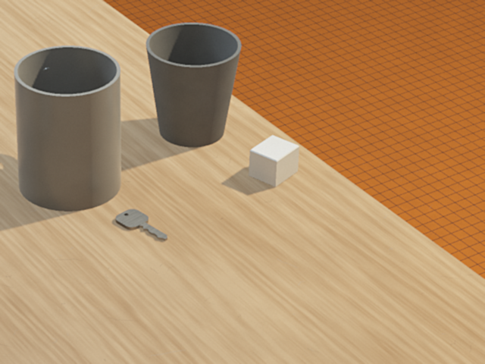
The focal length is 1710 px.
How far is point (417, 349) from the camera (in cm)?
133.1
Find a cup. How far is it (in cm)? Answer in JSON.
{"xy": [192, 88], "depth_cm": 153.4}
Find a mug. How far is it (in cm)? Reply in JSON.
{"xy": [68, 127], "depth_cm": 143.6}
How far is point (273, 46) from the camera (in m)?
3.783
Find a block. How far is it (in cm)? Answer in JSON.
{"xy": [273, 161], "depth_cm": 151.2}
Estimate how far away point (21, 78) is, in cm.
147.5
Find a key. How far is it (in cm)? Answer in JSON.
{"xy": [138, 221], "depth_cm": 146.5}
